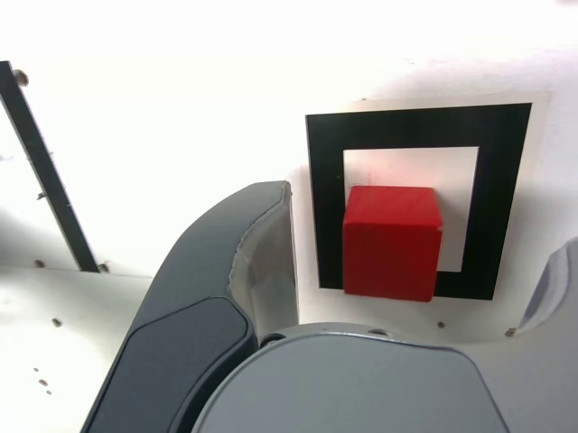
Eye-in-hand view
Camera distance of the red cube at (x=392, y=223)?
The depth is 14.7 centimetres.
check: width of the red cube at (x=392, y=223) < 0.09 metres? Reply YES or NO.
YES.
